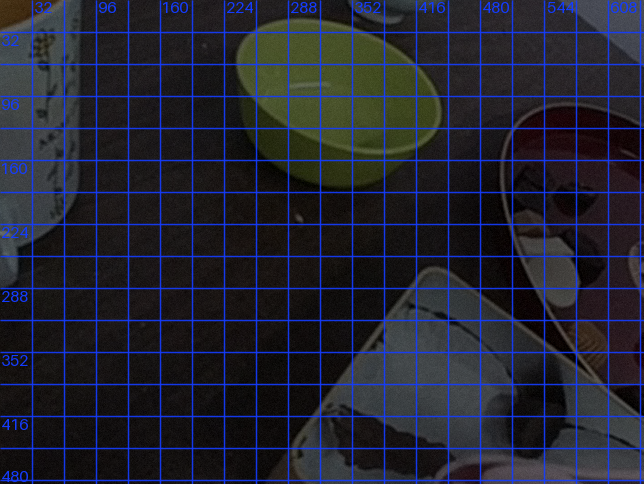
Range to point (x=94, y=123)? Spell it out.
Thirty-two centimetres.
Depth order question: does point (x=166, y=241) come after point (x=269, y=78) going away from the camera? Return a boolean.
False
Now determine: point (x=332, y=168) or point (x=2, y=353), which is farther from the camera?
Point (x=332, y=168).
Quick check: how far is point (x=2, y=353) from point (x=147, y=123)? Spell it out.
Sixteen centimetres.
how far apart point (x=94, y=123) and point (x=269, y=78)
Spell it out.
Ten centimetres.
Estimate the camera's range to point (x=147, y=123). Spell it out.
Thirty-three centimetres.
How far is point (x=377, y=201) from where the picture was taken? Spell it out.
Thirty-four centimetres.
